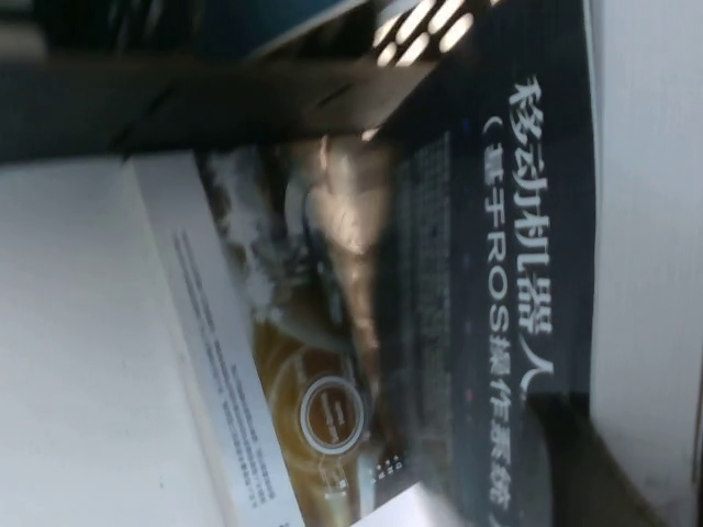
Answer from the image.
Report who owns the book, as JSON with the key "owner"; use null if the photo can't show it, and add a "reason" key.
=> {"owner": null, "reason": "can't tell the owner from the photo"}
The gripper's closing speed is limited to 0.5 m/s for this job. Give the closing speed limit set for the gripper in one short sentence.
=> The gripper's closing speed limit is 0.5 m/s.
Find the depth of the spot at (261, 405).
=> 0.307 m
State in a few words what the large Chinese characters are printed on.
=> The dark part of the book cover
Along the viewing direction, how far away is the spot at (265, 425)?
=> 0.305 m
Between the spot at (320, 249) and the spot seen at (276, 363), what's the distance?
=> 0.066 m
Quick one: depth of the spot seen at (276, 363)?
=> 0.317 m
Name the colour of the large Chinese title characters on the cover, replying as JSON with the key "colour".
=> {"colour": "white"}
